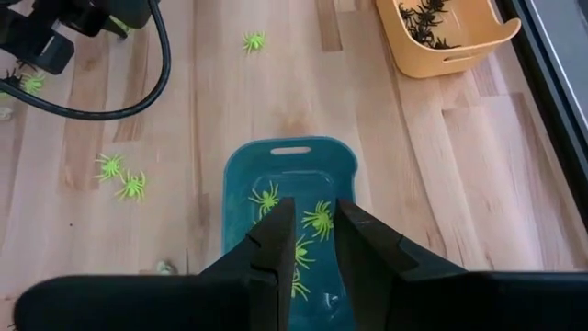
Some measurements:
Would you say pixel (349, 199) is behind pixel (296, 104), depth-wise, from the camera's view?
No
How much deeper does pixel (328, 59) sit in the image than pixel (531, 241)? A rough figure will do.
The depth of pixel (328, 59) exceeds that of pixel (531, 241) by 0.06m.
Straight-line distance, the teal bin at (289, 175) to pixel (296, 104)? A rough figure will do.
The distance separating the teal bin at (289, 175) and pixel (296, 104) is roughly 0.08m.
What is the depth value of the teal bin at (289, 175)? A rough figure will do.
In camera coordinates, the teal bin at (289, 175) has a depth of 0.28m.
